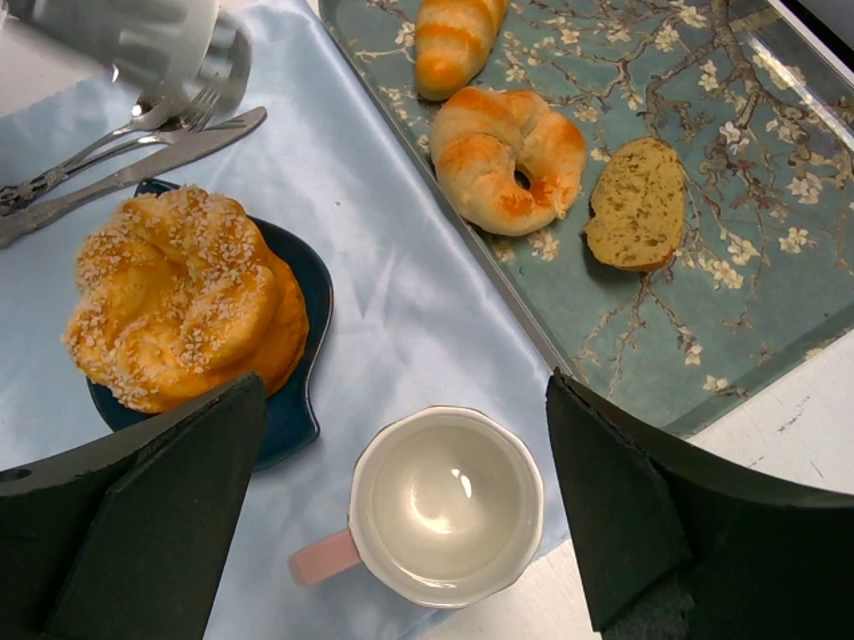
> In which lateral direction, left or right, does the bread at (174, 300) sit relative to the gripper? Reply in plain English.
With the gripper as reference, the bread at (174, 300) sits to the left.
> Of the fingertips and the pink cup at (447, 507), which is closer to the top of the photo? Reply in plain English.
The fingertips are nearer the top of the photo than the pink cup at (447, 507).
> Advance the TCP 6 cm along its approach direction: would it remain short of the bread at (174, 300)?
yep
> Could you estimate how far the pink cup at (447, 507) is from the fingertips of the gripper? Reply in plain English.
The distance separating the pink cup at (447, 507) from the fingertips is 7.5 in.
